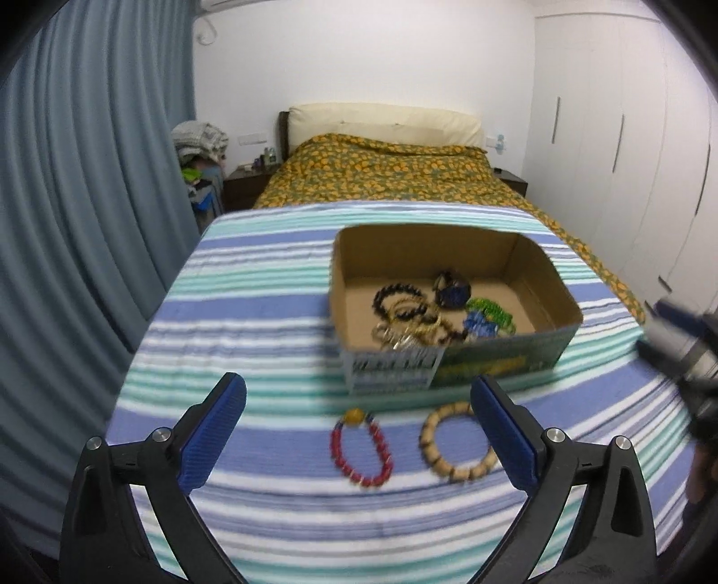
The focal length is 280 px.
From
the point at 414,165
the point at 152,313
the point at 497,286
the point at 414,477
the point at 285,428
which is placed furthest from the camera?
the point at 414,165

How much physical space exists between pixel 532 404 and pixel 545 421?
2.8cm

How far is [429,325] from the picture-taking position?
0.35 metres

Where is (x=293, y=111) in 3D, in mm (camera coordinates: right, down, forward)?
(-510, -1494, 1820)

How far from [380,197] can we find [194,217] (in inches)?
50.62

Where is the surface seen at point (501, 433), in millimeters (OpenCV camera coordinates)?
(50, 47, 78)

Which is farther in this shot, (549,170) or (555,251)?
(549,170)

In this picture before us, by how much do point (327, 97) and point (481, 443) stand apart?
2.43 m

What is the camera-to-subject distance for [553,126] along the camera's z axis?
1.71 m

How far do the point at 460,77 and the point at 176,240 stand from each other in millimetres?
2627

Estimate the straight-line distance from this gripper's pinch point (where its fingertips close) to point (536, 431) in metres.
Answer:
0.09

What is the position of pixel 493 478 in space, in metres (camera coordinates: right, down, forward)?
(0.132, 0.174, 0.202)

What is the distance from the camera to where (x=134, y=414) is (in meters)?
0.23

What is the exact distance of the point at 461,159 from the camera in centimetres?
193.5

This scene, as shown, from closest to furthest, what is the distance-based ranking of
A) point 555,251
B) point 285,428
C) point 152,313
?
1. point 285,428
2. point 555,251
3. point 152,313

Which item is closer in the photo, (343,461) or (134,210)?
(343,461)

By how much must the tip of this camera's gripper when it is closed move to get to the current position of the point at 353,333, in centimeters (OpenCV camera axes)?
(-0.4, 1.0, 21.3)

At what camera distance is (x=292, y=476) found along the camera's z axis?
0.21 metres

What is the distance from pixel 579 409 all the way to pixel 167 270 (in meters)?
1.98

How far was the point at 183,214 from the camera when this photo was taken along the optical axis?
5.036 feet

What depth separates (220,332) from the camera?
0.34m

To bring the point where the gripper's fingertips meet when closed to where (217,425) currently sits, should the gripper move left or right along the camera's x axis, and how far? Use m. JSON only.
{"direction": "left", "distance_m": 0.049}

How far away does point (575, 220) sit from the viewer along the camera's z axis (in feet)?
5.70

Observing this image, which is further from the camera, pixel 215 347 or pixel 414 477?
pixel 215 347

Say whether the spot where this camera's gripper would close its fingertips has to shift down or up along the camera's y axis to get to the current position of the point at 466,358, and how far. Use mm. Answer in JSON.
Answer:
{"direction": "down", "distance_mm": 23}

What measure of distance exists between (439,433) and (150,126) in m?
1.89

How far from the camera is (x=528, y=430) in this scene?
67 millimetres
